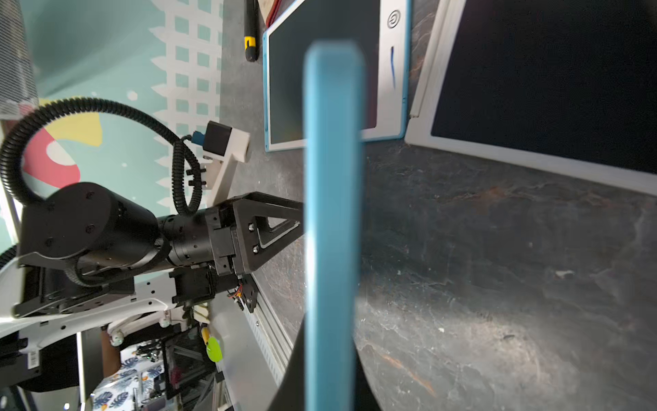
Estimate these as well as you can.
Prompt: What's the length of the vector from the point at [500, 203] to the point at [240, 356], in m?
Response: 0.727 m

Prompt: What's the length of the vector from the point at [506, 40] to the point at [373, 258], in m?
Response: 0.191 m

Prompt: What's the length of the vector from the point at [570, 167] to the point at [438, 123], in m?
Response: 0.081 m

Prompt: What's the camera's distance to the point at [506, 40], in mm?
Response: 144 mm

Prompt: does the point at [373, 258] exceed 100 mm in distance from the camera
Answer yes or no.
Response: Yes

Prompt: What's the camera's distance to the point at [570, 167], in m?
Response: 0.126 m

